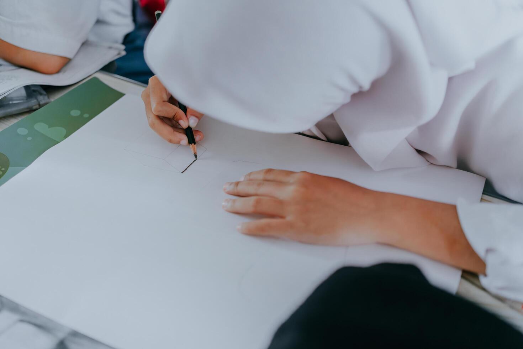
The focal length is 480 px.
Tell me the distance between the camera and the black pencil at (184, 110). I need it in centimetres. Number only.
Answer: 47.4
